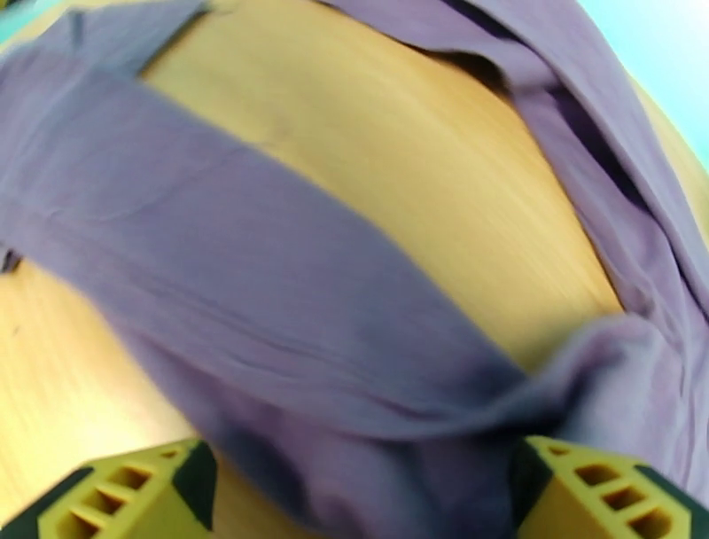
Query: how far away is the cloth at pixel (266, 301) from the camera in this shot
In cm, please. Leave out the unit.
Result: 12.9
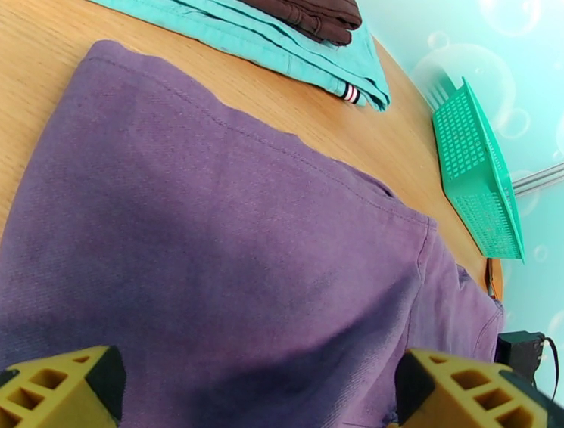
Query: how far away is the point at (418, 22) from the camera in this shot
In cm, please. Leave out the unit.
Result: 46.4
